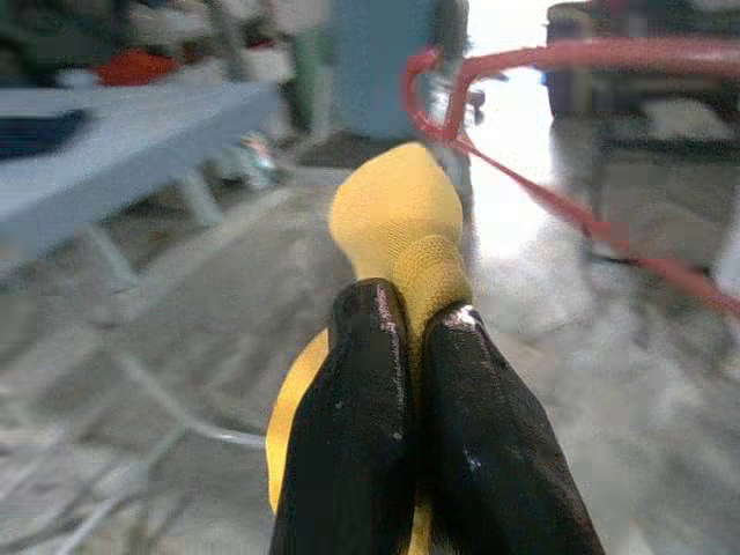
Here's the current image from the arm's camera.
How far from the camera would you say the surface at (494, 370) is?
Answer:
About 6.5 centimeters.
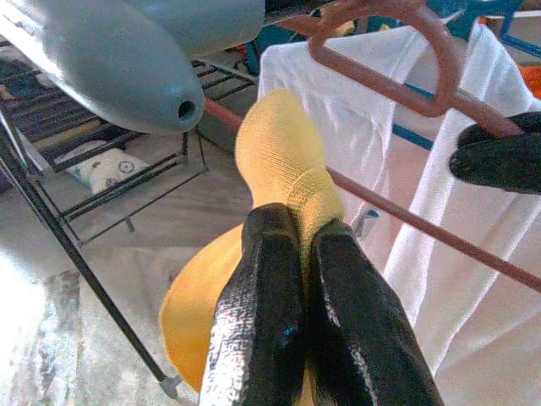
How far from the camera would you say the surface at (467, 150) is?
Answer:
About 14.8 centimeters.
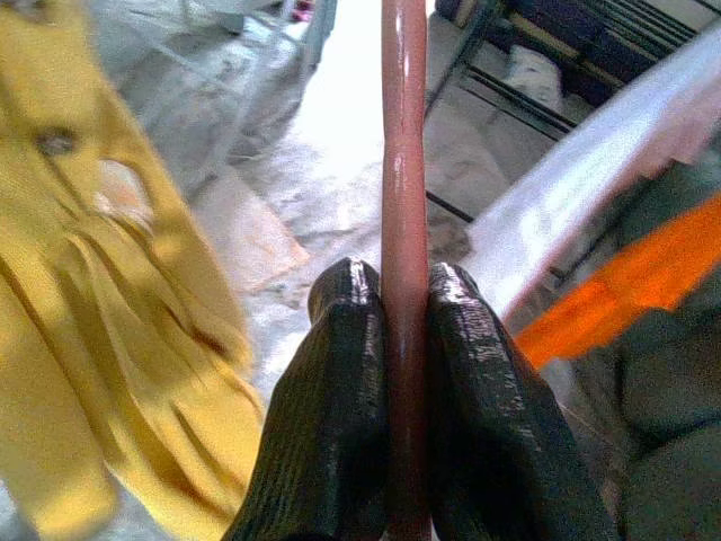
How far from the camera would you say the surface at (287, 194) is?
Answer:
About 104.5 centimeters.
